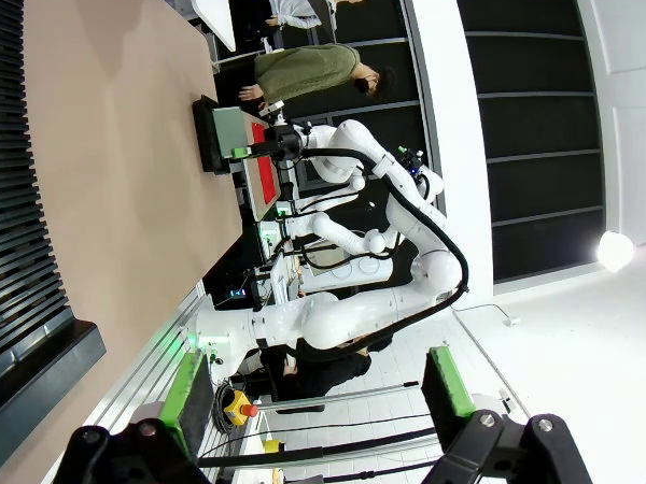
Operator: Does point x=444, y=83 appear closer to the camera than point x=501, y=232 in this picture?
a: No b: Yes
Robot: b
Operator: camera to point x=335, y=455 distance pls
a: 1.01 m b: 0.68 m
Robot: b
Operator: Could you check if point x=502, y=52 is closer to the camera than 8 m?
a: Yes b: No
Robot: a
